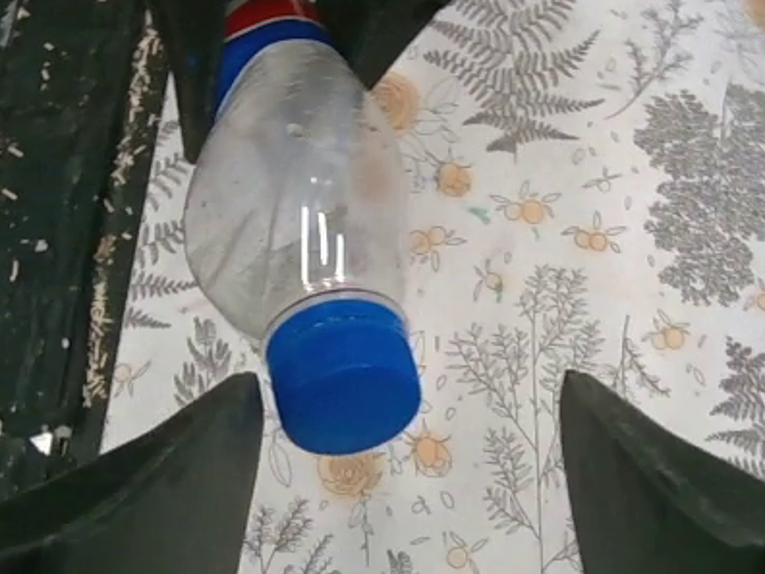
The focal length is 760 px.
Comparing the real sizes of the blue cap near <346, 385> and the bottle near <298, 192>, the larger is the bottle.
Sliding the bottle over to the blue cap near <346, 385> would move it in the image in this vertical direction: down.
